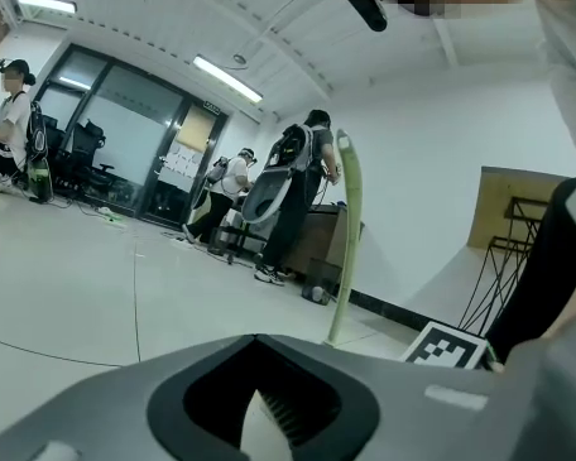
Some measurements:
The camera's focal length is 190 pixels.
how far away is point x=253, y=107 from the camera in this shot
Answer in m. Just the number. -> 3.50
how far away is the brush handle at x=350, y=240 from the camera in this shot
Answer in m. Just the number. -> 0.27
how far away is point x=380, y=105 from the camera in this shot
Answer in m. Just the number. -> 2.10
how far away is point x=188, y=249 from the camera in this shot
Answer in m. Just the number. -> 1.50
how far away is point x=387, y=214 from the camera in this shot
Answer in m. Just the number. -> 1.75
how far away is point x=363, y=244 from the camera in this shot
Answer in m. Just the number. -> 1.82
